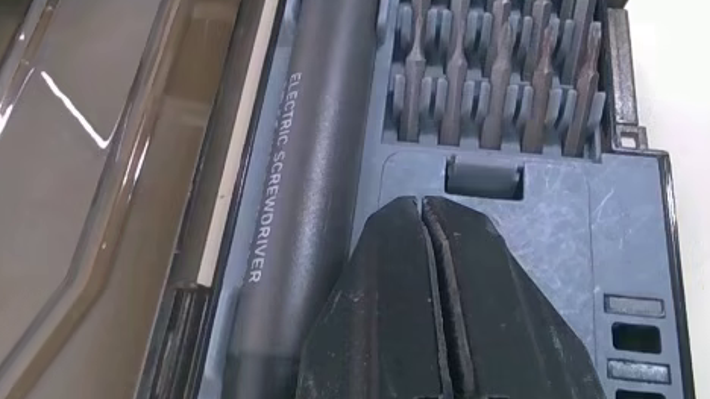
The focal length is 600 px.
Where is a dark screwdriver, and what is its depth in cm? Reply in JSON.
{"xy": [319, 108], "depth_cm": 10.4}
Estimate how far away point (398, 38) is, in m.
0.134
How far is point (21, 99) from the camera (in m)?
0.143
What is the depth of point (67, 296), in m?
0.119
